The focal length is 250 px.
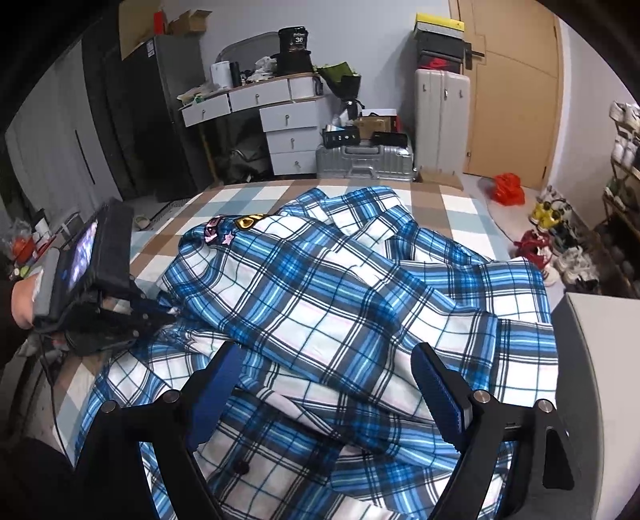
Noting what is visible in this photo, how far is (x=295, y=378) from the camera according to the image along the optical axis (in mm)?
179

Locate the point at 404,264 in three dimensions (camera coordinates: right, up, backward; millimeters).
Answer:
(84, 13, -257)

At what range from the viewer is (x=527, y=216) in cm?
106.3

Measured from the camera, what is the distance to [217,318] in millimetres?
212

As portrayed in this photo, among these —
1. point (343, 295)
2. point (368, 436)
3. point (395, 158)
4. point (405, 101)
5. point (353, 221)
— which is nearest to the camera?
point (368, 436)

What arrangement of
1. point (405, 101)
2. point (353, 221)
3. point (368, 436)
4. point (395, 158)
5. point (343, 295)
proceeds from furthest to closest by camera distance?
point (405, 101) > point (395, 158) > point (353, 221) > point (343, 295) > point (368, 436)

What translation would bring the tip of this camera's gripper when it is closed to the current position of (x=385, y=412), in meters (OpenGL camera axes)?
(0.040, -0.060, -0.024)

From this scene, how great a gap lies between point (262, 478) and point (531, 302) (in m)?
0.282

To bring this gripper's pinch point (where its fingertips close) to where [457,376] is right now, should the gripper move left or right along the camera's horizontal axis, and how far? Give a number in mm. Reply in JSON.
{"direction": "right", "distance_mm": 48}

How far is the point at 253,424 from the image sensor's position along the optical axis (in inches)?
6.26

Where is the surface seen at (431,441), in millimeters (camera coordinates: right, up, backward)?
(71, -112, -129)

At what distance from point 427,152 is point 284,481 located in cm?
130.2

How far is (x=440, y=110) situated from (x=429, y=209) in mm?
925

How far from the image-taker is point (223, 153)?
146.4cm

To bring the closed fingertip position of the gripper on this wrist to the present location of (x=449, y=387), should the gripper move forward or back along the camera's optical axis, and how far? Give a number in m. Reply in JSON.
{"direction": "back", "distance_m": 0.057}

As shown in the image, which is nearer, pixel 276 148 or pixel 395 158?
pixel 395 158

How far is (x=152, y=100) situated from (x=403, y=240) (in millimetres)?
1860

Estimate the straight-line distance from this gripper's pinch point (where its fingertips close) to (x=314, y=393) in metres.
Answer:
0.067

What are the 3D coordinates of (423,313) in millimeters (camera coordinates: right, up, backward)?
(84, -33, -203)

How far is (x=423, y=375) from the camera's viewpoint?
92mm

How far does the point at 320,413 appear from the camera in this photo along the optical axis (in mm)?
159

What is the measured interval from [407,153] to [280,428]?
1.045 meters

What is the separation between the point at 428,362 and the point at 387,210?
0.249 meters

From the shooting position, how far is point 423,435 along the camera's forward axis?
5.24 inches

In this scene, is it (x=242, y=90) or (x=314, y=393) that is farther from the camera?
(x=242, y=90)

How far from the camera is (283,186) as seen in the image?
464 mm

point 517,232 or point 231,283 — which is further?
point 517,232
